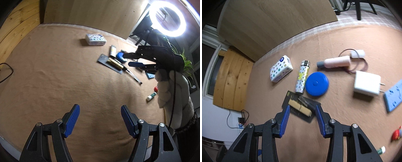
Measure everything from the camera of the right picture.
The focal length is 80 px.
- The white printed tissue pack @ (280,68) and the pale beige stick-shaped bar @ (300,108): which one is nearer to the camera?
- The pale beige stick-shaped bar
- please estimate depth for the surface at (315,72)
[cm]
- 16.0 centimeters
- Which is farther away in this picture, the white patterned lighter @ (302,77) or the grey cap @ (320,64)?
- The white patterned lighter
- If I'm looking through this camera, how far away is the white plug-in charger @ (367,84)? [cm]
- 8.9 centimeters
